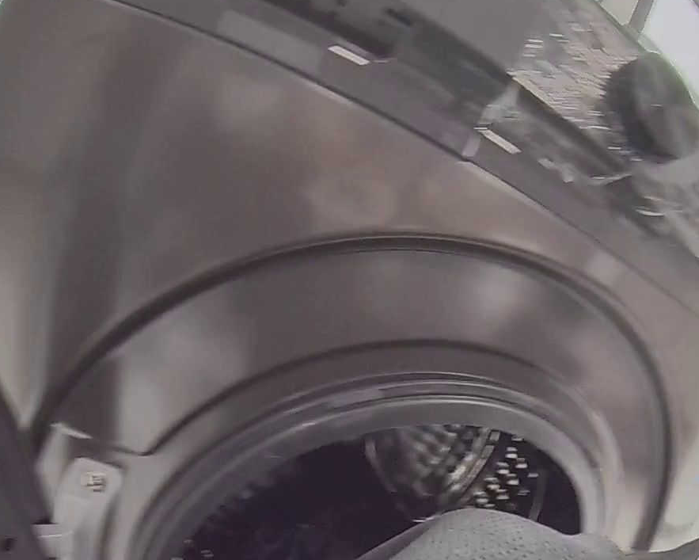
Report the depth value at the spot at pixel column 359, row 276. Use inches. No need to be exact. 7 inches
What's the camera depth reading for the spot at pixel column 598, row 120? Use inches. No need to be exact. 6 inches
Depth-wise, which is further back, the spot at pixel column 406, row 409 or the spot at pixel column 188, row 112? the spot at pixel column 406, row 409
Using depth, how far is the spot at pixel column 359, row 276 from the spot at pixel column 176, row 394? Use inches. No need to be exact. 4 inches
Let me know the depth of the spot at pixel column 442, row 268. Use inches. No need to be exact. 7 inches
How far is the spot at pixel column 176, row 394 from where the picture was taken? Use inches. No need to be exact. 7 inches
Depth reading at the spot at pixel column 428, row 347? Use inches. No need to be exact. 7 inches
